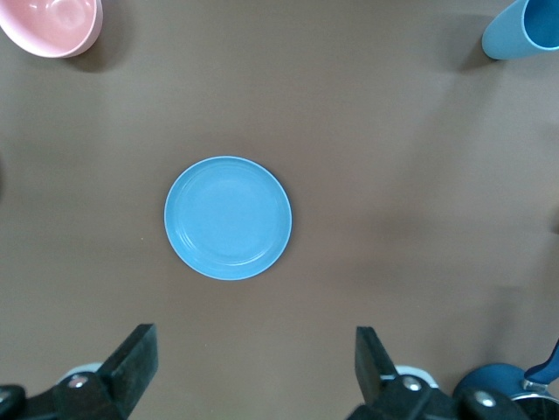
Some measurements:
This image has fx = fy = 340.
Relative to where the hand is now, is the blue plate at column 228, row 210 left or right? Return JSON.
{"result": "left"}
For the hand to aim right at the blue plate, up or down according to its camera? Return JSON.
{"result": "up"}
